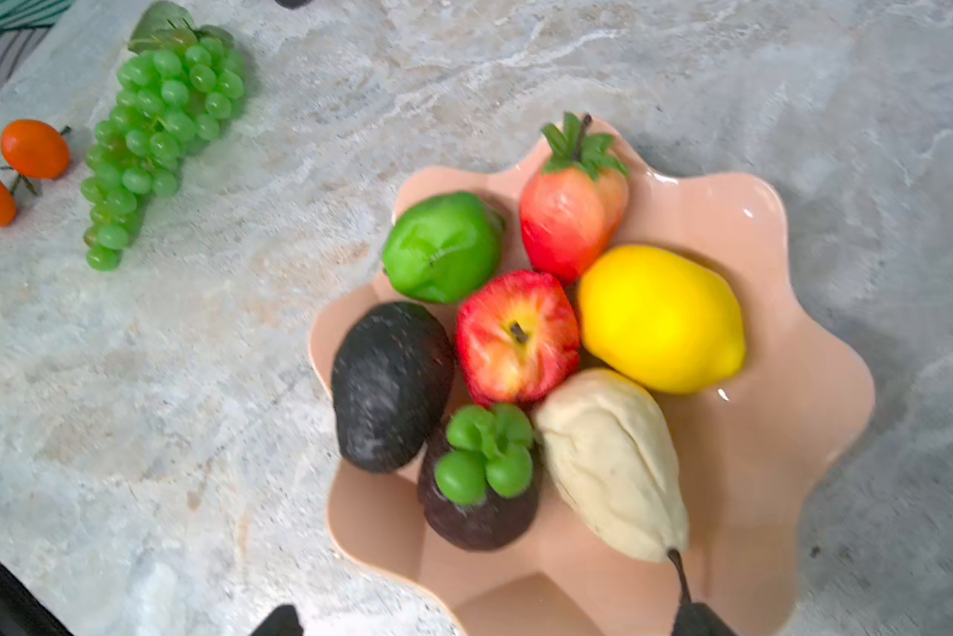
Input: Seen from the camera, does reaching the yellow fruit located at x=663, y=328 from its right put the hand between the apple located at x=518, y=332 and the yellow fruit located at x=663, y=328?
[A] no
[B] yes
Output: [A] no
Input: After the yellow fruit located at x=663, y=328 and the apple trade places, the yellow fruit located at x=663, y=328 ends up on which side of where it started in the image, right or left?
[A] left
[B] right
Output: [A] left
